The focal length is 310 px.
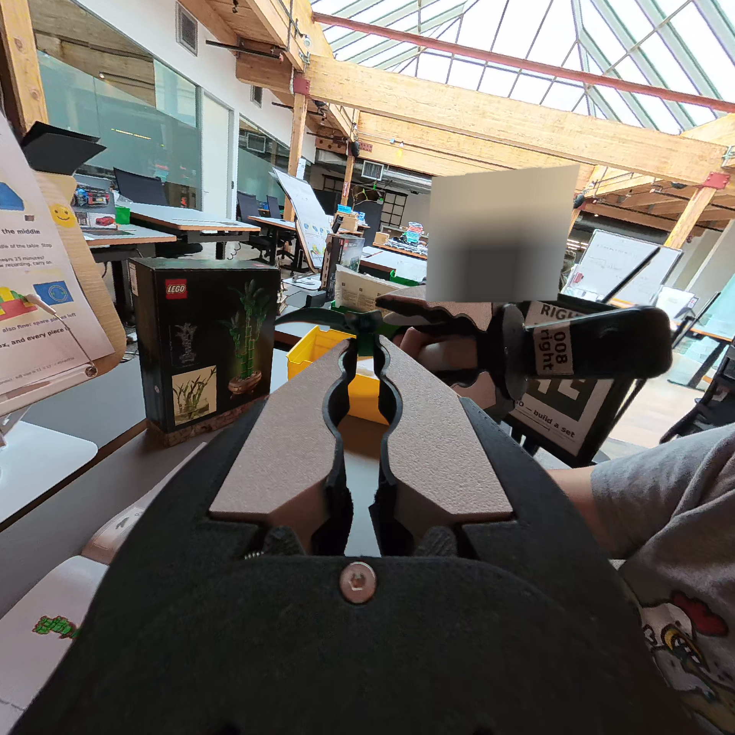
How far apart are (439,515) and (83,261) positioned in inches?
19.93

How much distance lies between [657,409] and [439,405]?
4.441m

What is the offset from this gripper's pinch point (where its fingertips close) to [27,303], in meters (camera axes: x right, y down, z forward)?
(-0.352, -0.052, 0.167)

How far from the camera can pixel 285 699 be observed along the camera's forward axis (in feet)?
0.129

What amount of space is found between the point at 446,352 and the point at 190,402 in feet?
1.315

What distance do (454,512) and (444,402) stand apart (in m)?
0.036

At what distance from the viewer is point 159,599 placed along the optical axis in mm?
52

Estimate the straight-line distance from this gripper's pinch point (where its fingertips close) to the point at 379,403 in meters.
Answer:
0.049

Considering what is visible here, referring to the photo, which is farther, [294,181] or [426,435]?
[294,181]

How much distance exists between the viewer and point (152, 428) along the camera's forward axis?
47.3 centimetres

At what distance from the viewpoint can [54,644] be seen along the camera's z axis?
0.822 ft

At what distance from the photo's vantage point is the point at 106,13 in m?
3.477

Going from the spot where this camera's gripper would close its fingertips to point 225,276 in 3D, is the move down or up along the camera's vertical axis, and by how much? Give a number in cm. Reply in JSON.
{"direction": "up", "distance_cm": 11.2}

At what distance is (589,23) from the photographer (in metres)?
4.952

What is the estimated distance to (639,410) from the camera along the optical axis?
311.3 cm

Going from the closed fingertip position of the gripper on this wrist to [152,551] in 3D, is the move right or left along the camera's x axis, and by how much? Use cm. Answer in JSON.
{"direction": "left", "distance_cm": 4.0}

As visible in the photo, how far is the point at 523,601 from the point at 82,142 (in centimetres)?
200.1

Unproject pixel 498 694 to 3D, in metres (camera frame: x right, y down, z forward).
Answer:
(0.017, 0.042, 0.039)

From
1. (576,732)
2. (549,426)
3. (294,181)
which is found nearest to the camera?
(576,732)

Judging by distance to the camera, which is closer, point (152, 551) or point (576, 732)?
point (576, 732)

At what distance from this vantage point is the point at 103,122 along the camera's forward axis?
380.9cm

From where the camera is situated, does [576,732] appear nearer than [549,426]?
Yes

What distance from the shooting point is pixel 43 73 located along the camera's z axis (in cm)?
314.6

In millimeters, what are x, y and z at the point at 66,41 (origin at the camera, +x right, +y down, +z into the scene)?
(-3206, -3467, 3284)

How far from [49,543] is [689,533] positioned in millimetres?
613

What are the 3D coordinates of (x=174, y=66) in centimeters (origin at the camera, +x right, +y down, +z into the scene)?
(-279.7, -436.5, 446.5)

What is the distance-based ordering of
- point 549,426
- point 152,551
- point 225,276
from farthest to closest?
point 549,426, point 225,276, point 152,551
